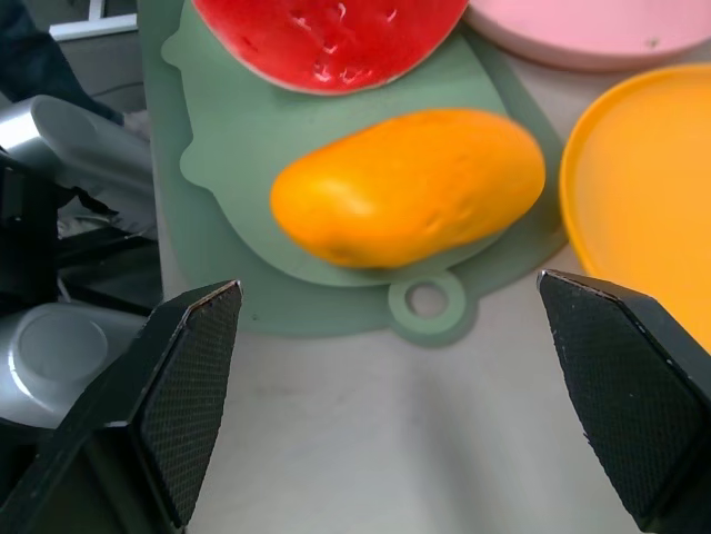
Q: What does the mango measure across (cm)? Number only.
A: 5.7
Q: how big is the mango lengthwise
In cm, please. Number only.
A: 10.8
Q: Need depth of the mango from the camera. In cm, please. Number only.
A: 15.6
